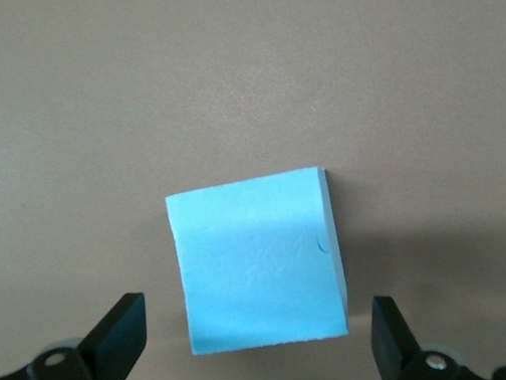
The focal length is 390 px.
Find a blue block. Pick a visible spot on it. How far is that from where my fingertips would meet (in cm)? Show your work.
Where the fingertips would meet: at (262, 304), depth ≈ 16.4 cm
Blue block: at (257, 245), depth ≈ 13.6 cm
Ahead = object depth − fingertip depth = 13.6 − 16.4 = -2.8 cm
Right of the fingertips ≈ 0.0 cm
Down from the fingertips ≈ -3.1 cm
Total distance = √(ahead² + right² + down²) = √((-2.8)² + 0.0² + (-3.1)²) = 4.2 cm
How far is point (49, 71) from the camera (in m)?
0.220
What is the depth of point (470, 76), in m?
0.192
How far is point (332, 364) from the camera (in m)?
0.196
